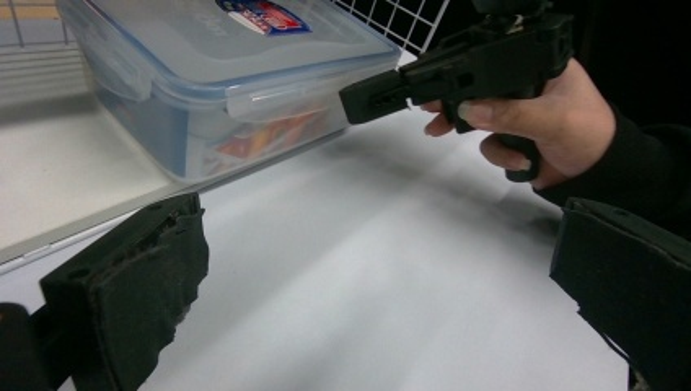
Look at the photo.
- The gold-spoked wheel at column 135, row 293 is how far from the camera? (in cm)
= gold-spoked wheel not visible
